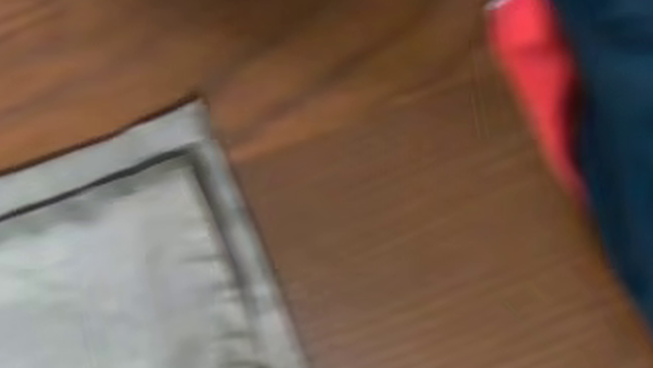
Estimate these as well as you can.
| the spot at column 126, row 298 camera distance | 24.3cm. |
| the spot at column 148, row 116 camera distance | 24.8cm. |
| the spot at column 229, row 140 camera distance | 25.0cm. |
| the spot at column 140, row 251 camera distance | 24.5cm. |
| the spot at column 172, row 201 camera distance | 24.7cm. |
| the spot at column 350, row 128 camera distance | 25.5cm. |
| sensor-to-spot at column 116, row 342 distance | 24.2cm. |
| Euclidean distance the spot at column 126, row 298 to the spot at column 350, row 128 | 10.7cm. |
